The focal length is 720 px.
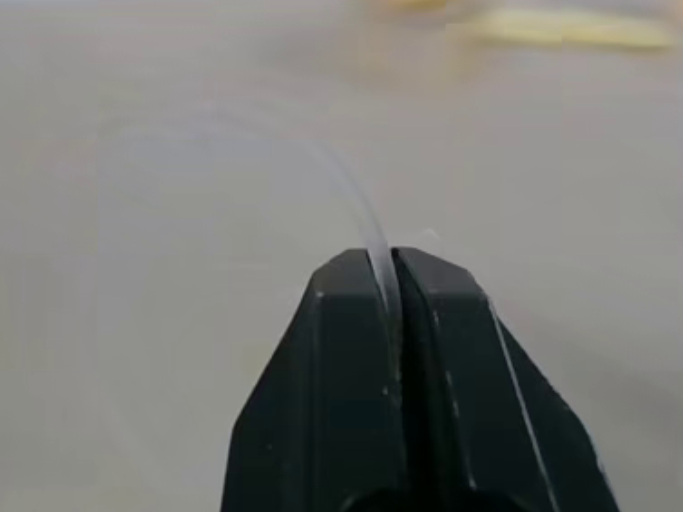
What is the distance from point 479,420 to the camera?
6.4 cm

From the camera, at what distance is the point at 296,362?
7.1 centimetres

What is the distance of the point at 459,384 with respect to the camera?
67mm

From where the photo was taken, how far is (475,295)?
0.077 meters

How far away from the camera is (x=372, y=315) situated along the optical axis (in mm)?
74

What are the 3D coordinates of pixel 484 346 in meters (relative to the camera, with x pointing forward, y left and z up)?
(0.071, -0.014, -0.009)

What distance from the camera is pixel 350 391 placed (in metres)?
0.066

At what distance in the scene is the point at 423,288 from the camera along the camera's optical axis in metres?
0.078

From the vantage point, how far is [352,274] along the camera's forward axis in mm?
81

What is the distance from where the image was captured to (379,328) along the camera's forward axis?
72mm
